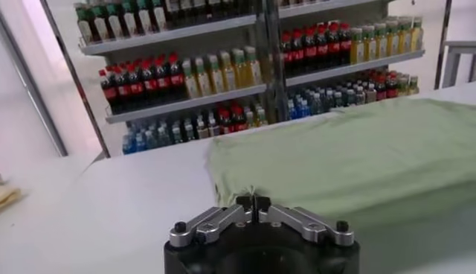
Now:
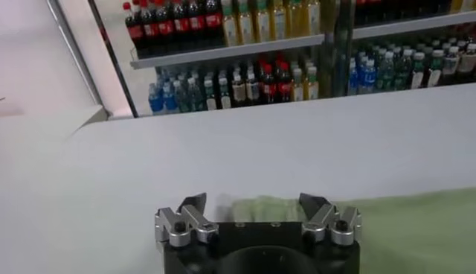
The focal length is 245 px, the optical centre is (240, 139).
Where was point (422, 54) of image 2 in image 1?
[340, 93]
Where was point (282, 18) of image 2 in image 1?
[232, 74]
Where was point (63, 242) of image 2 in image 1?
[110, 219]
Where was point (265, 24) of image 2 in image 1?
[219, 80]
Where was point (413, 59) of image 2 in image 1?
[334, 97]
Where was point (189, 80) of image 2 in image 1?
[159, 129]
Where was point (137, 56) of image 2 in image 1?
[112, 113]
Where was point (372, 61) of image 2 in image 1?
[305, 101]
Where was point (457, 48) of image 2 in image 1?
[362, 87]
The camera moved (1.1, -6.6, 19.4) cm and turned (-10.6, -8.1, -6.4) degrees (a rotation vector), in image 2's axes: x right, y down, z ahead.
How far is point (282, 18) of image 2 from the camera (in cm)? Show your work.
Same point in image 1: (232, 74)
Lens distortion: small
Without the rotation = (232, 74) rotated by (10.6, 8.1, 6.4) degrees = (278, 23)
Shift in y = 23 − 18 = 5 px, too small to triangulate
Estimated depth ≈ 102.6 cm
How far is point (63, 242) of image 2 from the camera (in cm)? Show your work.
Same point in image 1: (110, 219)
Lens distortion: small
Without the rotation = (110, 219) rotated by (10.6, 8.1, 6.4) degrees = (150, 156)
Shift in x = 150 − 63 = 87 px
Pixels from centre = 150 − 240 = -90 px
Depth = (focal length × move right − pixels from centre × move ahead) / shift = (245 × 1.1 − (-90) × 19.4) / 87 = (269.5 − (-1746)) / 87 = 2015.5 / 87 = 23.2 cm
